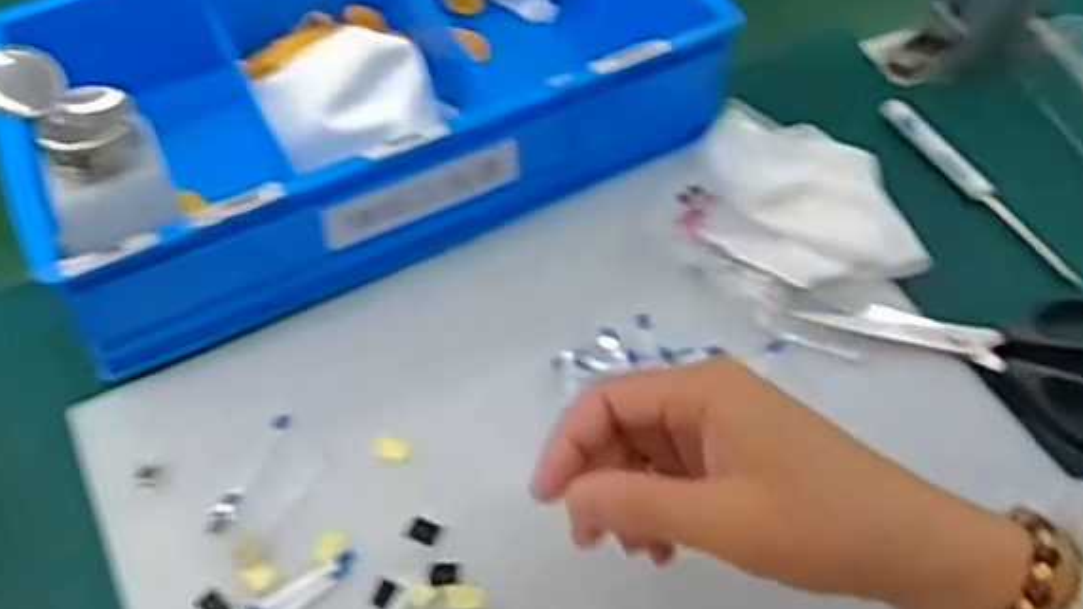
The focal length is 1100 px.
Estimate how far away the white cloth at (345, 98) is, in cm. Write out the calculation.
Opposite edges: (262, 113), (428, 66)
Actual span ~ 9.1 cm
Span in pixels = sqrt((428 - 262)**2 + (113 - 66)**2) = 173 px
Depth = focal length * actual span / span in pixels = 1100 * 9.1 / 173 = 57.9 cm
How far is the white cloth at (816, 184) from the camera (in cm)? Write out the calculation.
Opposite edges: (701, 158), (930, 266)
Actual span ~ 12.9 cm
Span in pixels = sqrt((930 - 701)**2 + (266 - 158)**2) = 253 px
Depth = focal length * actual span / span in pixels = 1100 * 12.9 / 253 = 56.1 cm
